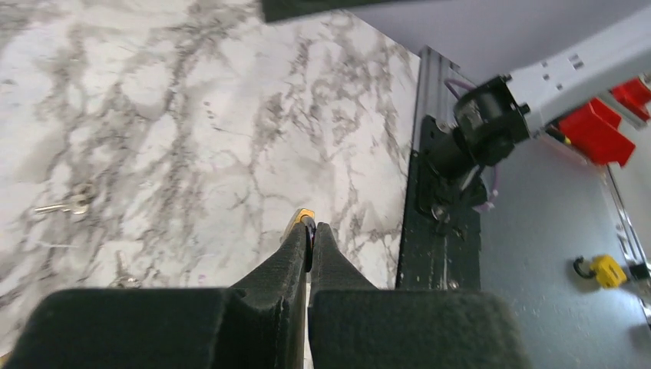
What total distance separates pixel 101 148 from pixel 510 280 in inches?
20.17

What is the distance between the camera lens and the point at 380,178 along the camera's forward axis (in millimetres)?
445

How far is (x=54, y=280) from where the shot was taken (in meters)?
0.24

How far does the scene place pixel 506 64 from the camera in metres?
0.68

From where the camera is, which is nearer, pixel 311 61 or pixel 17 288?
pixel 17 288

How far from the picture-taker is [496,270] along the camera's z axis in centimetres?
45.6

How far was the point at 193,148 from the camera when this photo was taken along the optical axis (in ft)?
1.12

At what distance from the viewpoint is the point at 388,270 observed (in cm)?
37.8

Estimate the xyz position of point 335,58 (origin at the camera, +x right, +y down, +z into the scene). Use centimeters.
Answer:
(1.0, -20.8, 53.0)

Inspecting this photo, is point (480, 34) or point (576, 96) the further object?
point (480, 34)

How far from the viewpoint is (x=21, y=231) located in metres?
0.24

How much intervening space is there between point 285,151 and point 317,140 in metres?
0.05

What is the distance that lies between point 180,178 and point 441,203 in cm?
33.4

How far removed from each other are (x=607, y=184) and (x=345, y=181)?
2.430ft

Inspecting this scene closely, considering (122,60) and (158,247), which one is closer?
(158,247)

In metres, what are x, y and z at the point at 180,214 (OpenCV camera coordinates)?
(-0.135, 0.024, 0.302)

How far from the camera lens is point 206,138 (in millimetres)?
352

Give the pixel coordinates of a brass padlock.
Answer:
(302, 217)
